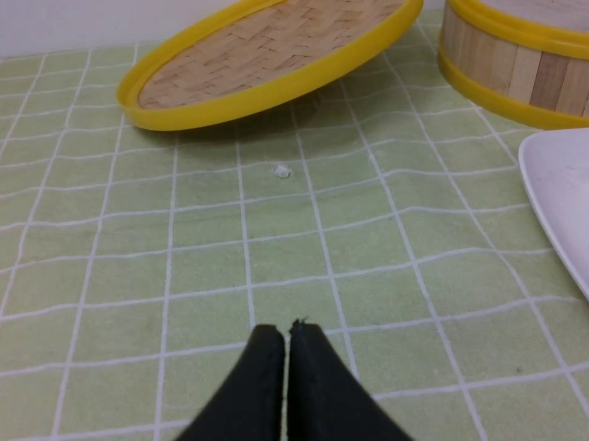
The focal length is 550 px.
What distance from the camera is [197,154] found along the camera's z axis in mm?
420

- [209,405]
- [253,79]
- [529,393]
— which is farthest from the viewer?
[253,79]

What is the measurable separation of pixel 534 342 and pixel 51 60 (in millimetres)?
529

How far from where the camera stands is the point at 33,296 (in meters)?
0.320

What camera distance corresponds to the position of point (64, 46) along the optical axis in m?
0.595

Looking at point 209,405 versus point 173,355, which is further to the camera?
point 173,355

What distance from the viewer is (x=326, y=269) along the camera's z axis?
32.3 centimetres

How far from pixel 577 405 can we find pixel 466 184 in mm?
163

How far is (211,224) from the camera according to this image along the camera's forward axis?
35.9cm

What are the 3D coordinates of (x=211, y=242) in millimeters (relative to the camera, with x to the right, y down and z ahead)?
(-52, 14, 346)

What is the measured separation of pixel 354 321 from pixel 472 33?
0.259 meters

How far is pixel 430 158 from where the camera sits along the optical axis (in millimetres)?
398

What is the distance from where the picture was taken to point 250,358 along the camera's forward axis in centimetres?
9.7

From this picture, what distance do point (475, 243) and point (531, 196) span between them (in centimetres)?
4.2

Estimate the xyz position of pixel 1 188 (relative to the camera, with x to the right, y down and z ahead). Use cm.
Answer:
(-21.7, -2.4, 40.5)

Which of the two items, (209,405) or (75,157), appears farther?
(75,157)

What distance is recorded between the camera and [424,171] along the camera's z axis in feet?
1.263

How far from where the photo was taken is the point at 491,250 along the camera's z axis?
1.059 feet

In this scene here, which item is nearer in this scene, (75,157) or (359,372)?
(359,372)

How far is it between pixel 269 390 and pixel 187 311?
0.742 ft

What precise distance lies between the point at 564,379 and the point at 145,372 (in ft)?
0.658

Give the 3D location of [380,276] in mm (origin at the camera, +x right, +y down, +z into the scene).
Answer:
(49, 32, 317)

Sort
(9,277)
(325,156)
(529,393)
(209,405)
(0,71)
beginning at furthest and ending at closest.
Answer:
(0,71) > (325,156) > (9,277) > (529,393) > (209,405)
